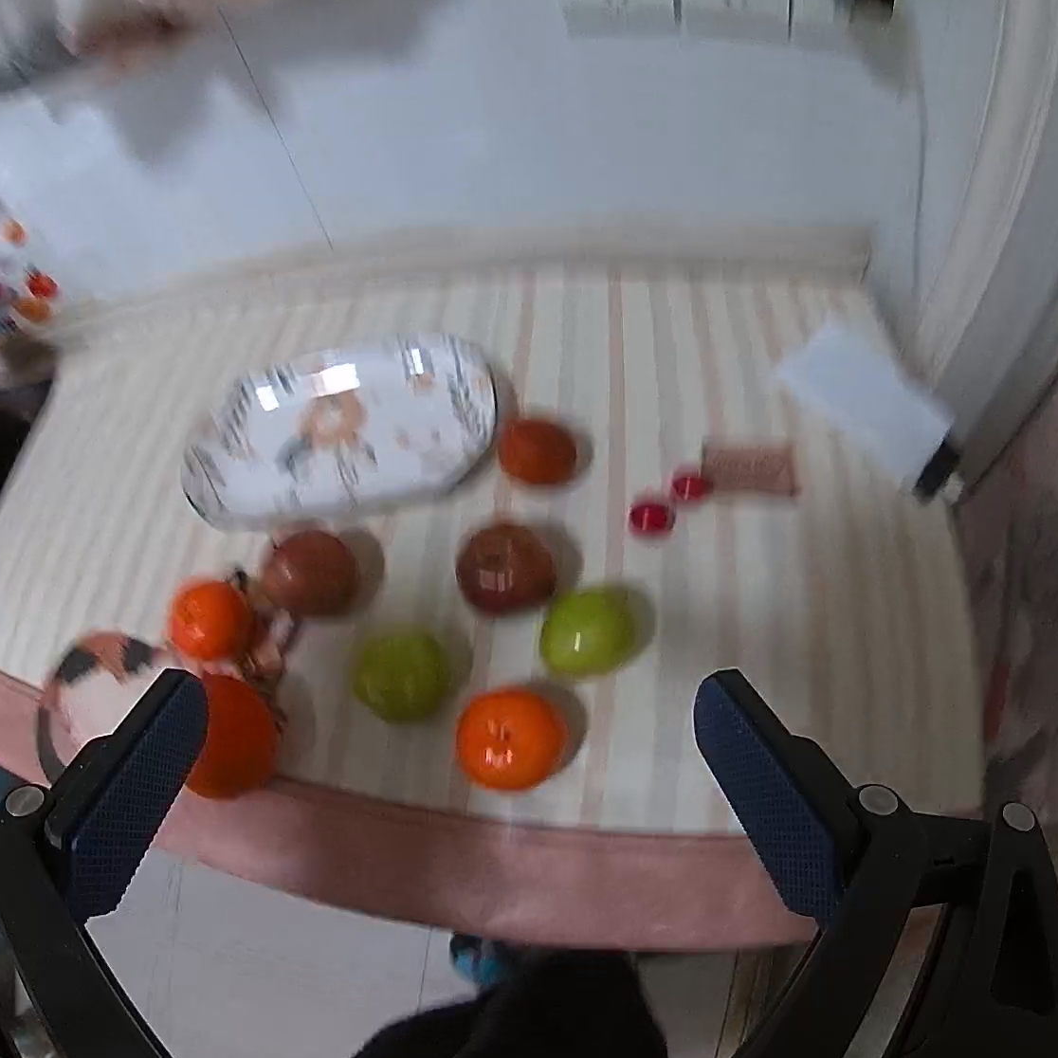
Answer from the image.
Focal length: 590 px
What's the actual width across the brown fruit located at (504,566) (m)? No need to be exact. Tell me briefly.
The physical width of the brown fruit located at (504,566) comes out to 0.06 meters.
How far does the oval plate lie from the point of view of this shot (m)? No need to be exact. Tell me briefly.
The distance between the lens and the oval plate is 0.48 meters.
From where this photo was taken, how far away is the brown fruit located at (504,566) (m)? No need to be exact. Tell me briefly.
The distance from the camera to the brown fruit located at (504,566) is 0.35 meters.
